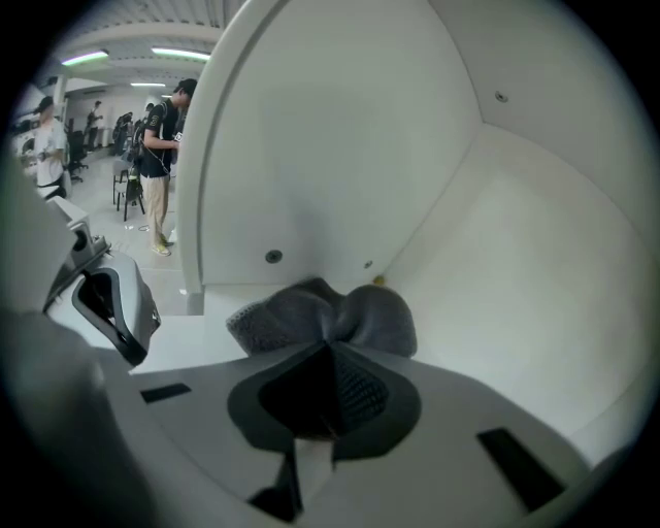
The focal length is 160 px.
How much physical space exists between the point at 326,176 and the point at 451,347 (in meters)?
0.249

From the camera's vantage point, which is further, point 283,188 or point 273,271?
point 273,271

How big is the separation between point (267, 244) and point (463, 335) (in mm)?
250

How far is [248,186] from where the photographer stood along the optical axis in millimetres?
82

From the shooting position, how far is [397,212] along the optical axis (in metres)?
0.169

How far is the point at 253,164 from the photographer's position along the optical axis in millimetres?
76

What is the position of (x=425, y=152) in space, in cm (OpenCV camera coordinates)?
(9.4, -11.4, 12.3)

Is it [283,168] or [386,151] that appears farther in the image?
[386,151]

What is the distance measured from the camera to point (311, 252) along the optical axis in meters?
0.148

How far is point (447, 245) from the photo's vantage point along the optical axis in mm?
181

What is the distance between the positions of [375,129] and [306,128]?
53 millimetres

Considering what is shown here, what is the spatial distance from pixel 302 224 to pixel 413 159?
0.406 feet

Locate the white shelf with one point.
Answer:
(196,339)

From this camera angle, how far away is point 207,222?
83mm

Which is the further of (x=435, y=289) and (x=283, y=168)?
(x=435, y=289)

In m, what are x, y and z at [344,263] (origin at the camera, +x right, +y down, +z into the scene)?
(0.016, -0.001, 0.187)

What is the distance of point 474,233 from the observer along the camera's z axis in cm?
15.3

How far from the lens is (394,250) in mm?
223
